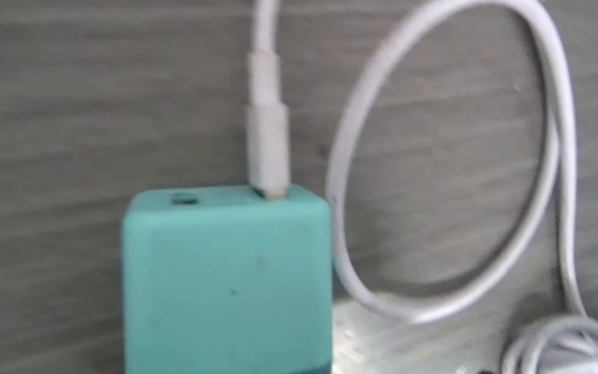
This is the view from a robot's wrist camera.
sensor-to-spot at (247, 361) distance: 73 millimeters
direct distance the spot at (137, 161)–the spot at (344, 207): 52 millimeters
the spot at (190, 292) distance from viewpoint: 69 millimeters
